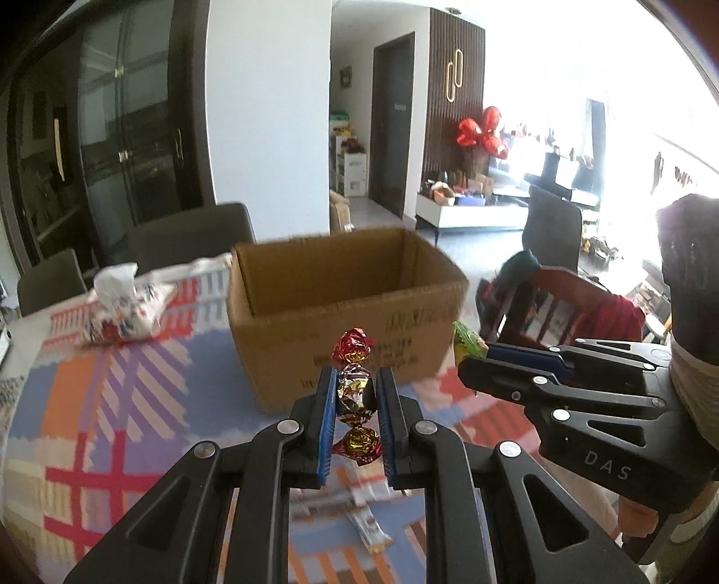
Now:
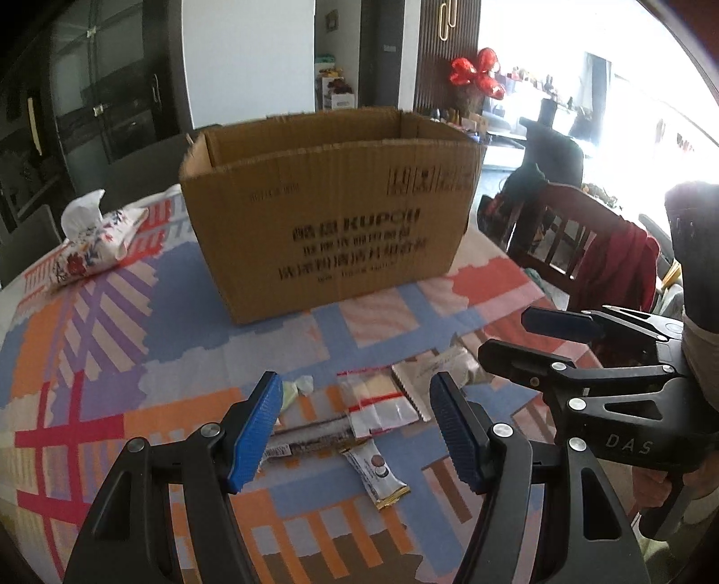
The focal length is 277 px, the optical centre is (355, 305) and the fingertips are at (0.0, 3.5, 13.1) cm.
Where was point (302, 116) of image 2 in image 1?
[319, 239]
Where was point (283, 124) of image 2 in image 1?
[303, 247]
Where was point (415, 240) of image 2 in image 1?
[408, 358]
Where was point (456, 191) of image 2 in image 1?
[442, 320]
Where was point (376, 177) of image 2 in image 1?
[377, 322]
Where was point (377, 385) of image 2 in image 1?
[373, 469]
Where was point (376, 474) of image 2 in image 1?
[370, 529]
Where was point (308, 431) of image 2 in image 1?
[322, 498]
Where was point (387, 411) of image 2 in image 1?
[379, 487]
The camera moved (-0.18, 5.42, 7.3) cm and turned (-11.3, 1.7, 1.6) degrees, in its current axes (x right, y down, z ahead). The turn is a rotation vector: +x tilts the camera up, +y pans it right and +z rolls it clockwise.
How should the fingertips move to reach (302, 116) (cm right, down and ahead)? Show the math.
Same point in image 1: (319, 239)
Lens distortion: too large to triangulate
Estimated depth: about 24.0 cm
Right of the camera: about -5.6 cm
Down from the camera: about -20.0 cm
From the fingertips = (right, down, depth) - fingertips = (-5.6, -20.0, 24.0) - (0.0, 3.5, 13.1) = (-5.6, -23.5, 10.9) cm
Is that point where the fingertips would close? no
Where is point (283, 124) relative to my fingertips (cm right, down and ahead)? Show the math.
Same point in image 1: (303, 247)
Lens distortion: too large to triangulate
Estimated depth: about 23.9 cm
Right of the camera: about -7.6 cm
Down from the camera: about -19.1 cm
From the fingertips = (right, down, depth) - fingertips = (-7.6, -19.1, 23.9) - (0.0, 3.5, 13.1) = (-7.6, -22.6, 10.8) cm
Is that point where the fingertips would close? no
